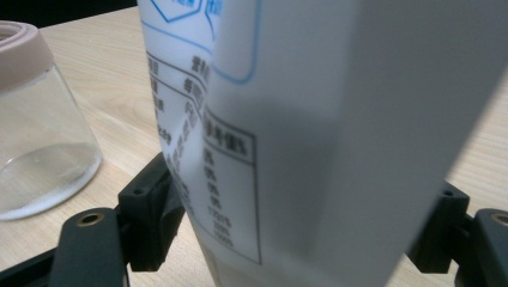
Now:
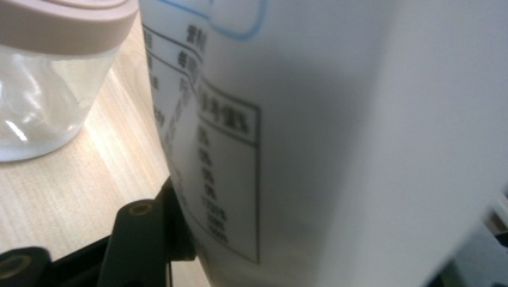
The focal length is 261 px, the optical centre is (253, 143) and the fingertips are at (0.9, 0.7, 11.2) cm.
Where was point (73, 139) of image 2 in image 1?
[99, 169]
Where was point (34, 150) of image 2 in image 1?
[75, 188]
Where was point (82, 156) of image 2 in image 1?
[110, 177]
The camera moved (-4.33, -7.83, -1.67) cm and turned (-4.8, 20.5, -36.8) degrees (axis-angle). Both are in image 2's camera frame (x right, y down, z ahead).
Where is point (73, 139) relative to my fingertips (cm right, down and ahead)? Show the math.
Match in image 1: (99, 169)
Lens distortion: small
Corrected for the turn = (99, 169) rotated by (4.8, -20.5, 36.8) degrees = (-34, -17)
Shift in y = -17 - 139 = -156 px
Pixels from centre = -17 - 143 = -160 px
Depth = (focal length × move down - pixels from centre × move ahead) / shift = (261 × (-7.83) - (-160) × (-1.67)) / (-156) = (-2043.63 - 267.2) / (-156) = -2310.83 / (-156) = 14.8 cm
Right of the camera = (x - centre x) × depth / focal length = (73 - 253) × 14.8 / 261 = -10.2 cm
Down from the camera = (y - centre y) × depth / focal length = (139 - 143) × 14.8 / 261 = -0.2 cm
Offset = (right, down, depth) - fingertips = (-10.2, -0.2, 14.8) - (0.9, 0.7, 11.2) = (-11.1, -0.9, 3.6) cm
Would the fingertips close on that exact spot? no
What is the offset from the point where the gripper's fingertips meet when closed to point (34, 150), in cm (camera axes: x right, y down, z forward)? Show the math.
Match in image 1: (75, 188)
Lens distortion: small
Corrected for the turn = (75, 188) rotated by (4.8, -20.5, 36.8) degrees = (-91, -23)
Shift in y = -23 - 150 = -173 px
Pixels from centre = -23 - 143 = -166 px
Depth = (focal length × move down - pixels from centre × move ahead) / shift = (261 × (-7.83) - (-166) × (-1.67)) / (-173) = (-2043.63 - 277.22) / (-173) = -2320.85 / (-173) = 13.4 cm
Right of the camera ≈ -11.4 cm
Down from the camera ≈ 0.4 cm
Offset = (right, down, depth) - fingertips = (-11.4, 0.4, 13.4) - (0.9, 0.7, 11.2) = (-12.3, -0.3, 2.2) cm
Would the fingertips close on that exact spot? no
